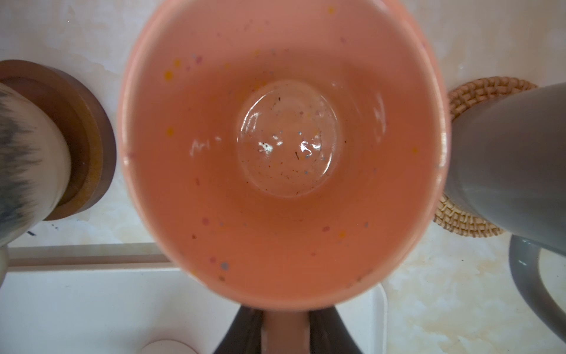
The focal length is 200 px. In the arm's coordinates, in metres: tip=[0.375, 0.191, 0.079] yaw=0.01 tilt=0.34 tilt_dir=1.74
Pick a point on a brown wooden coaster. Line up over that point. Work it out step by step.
Brown wooden coaster: at (50, 87)
Spot straight below the gripper: (283, 282)
Error right in the image ≈ -0.166 m
Error up in the image ≈ 0.098 m
Image right, in the arm's axes = (cos(yaw), sin(yaw)) = (cos(0.01), sin(0.01)) = (1.000, 0.010)
Image up, in the arm's axes = (-sin(yaw), cos(yaw)) = (-0.010, 1.000)
Move = error right * image right + error up * image up = -0.166 * (1.000, 0.010) + 0.098 * (-0.010, 1.000) = (-0.167, 0.096) m
New position = tip + move = (0.375, 0.191) + (-0.167, 0.096) = (0.208, 0.287) m
Length of the move = sqrt((-0.167)^2 + 0.096^2) = 0.193 m
Lined up to begin with (within 0.02 m)? 0.193 >= 0.02, so no
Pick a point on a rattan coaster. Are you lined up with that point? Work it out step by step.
Rattan coaster: at (480, 90)
Spot straight below the gripper: (283, 282)
Error right in the image ≈ 0.132 m
Error up in the image ≈ 0.095 m
Image right, in the arm's axes = (cos(yaw), sin(yaw)) = (cos(0.01), sin(0.01)) = (1.000, 0.010)
Image up, in the arm's axes = (-sin(yaw), cos(yaw)) = (-0.010, 1.000)
Move = error right * image right + error up * image up = 0.132 * (1.000, 0.010) + 0.095 * (-0.010, 1.000) = (0.131, 0.096) m
New position = tip + move = (0.375, 0.191) + (0.131, 0.096) = (0.506, 0.287) m
Length of the move = sqrt(0.131^2 + 0.096^2) = 0.162 m
Lined up (within 0.02 m)? 0.162 >= 0.02, so no
